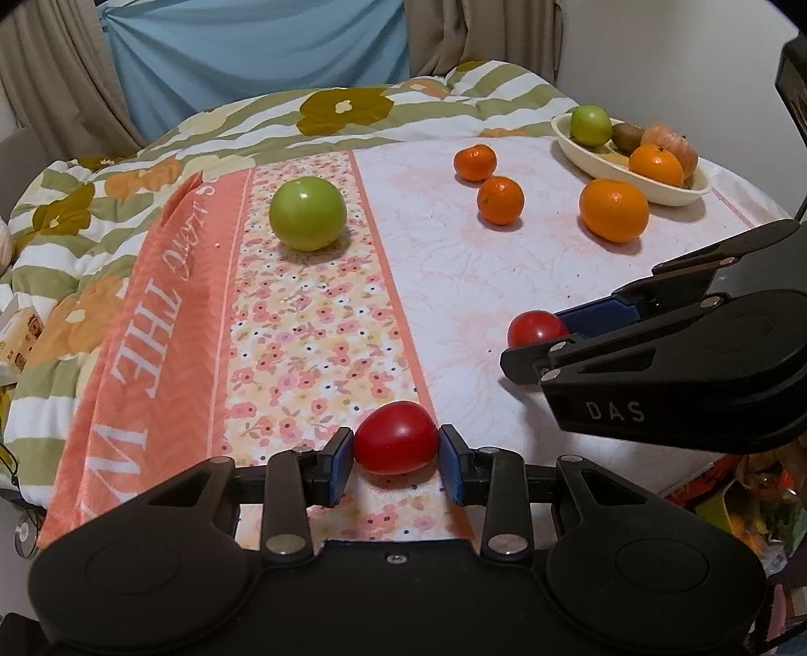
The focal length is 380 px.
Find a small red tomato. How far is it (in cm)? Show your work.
Pixel: (396, 440)
Edge pixels: (355, 460), (433, 421)
Span in the image = sqrt((433 - 355)^2 + (460 - 421)^2) = 87 px
Real span: about 3.4 cm
Depth = focal length * real span / span in the image = 380 * 3.4 / 87 = 14.9 cm
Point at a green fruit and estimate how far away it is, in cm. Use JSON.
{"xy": [306, 210], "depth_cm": 23.1}
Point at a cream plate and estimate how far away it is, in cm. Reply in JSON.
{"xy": [600, 162], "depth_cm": 28.0}
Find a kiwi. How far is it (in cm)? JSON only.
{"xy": [626, 138], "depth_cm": 33.7}
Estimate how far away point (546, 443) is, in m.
0.168
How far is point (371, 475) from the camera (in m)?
0.163
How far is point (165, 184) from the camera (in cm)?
73.3
